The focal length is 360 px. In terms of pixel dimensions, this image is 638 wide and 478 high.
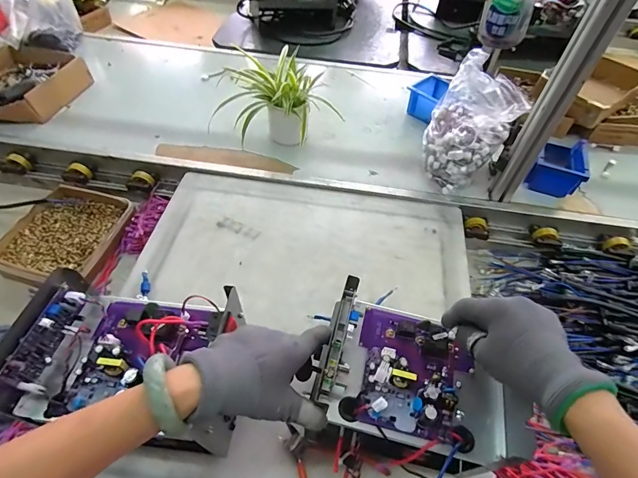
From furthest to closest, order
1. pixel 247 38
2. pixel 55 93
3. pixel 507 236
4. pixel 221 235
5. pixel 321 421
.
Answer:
1. pixel 247 38
2. pixel 55 93
3. pixel 507 236
4. pixel 221 235
5. pixel 321 421

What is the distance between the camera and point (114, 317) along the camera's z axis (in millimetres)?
449

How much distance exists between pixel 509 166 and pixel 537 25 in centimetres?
78.4

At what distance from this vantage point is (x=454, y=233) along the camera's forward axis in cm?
72.8

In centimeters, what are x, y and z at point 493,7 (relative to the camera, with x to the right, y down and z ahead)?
(22.8, -30.0, 47.6)

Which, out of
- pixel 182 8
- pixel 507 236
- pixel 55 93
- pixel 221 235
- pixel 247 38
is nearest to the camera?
pixel 221 235

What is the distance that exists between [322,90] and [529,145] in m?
0.536

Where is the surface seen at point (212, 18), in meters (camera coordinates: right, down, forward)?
(-0.438, -0.913, 1.546)

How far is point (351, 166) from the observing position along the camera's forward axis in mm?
833

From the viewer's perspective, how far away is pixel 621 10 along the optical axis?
0.478 m

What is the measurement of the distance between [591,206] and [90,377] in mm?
928

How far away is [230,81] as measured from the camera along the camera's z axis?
41.55 inches

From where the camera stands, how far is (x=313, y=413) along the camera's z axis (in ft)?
1.126

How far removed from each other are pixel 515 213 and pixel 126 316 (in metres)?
0.765

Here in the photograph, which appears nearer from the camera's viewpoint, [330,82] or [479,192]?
[479,192]

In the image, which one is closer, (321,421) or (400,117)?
(321,421)

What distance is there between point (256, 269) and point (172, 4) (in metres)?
1.404

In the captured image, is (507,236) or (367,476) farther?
(507,236)

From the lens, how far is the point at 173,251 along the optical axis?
26.98 inches

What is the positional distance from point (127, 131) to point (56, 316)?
0.628 meters

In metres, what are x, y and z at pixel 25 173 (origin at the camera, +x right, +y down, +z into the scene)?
(-0.694, -0.154, 0.884)

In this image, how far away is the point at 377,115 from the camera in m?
0.955

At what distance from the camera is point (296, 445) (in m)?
0.481
